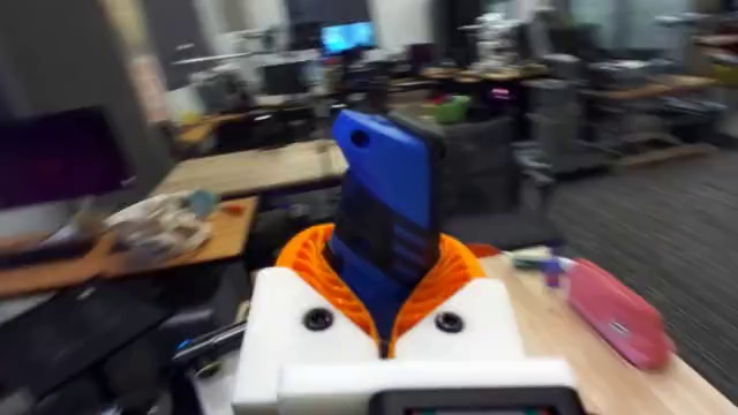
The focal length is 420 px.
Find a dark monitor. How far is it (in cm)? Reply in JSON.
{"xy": [62, 160], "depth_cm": 157.5}
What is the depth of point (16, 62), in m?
2.086
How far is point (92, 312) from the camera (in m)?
0.941
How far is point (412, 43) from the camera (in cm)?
604.7
